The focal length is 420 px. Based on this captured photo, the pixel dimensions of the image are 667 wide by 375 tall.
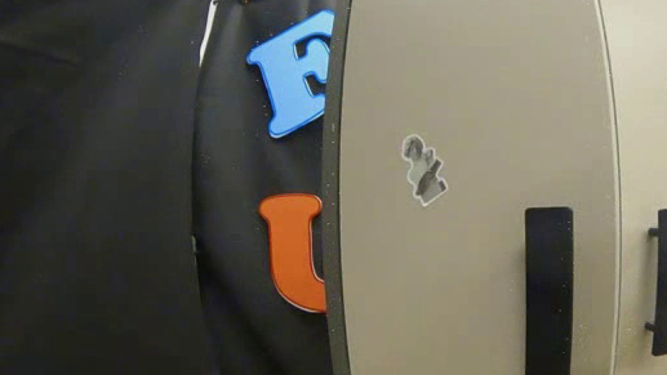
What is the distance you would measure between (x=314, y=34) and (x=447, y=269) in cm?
85.8

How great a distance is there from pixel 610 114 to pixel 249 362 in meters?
0.985

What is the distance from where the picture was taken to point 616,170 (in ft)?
0.737

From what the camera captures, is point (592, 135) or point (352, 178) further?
point (352, 178)

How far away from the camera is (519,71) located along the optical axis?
27.7 centimetres

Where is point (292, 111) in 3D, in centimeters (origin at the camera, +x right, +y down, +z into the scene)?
(-10.7, -20.7, 98.7)

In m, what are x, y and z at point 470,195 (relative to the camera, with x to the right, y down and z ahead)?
(0.103, 0.006, 0.299)

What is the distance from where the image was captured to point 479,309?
0.285 meters

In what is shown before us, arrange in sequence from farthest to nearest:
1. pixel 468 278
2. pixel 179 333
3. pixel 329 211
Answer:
pixel 179 333 > pixel 329 211 > pixel 468 278

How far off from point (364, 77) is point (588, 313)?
304 mm

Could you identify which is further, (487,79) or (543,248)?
(487,79)

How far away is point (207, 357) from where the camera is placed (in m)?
0.863

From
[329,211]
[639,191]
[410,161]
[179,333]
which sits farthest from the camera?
[179,333]

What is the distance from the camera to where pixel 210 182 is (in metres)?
0.977

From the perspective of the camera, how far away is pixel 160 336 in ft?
2.563

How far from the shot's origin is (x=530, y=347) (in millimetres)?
249

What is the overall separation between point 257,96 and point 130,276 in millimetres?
563

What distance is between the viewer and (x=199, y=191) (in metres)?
0.972

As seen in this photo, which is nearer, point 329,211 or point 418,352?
point 418,352

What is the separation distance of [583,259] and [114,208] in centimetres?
80.4

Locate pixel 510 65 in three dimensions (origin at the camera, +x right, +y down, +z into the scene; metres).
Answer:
(0.128, -0.110, 0.283)

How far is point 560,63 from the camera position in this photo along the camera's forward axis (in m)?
0.255

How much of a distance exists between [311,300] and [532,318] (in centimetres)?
72.4
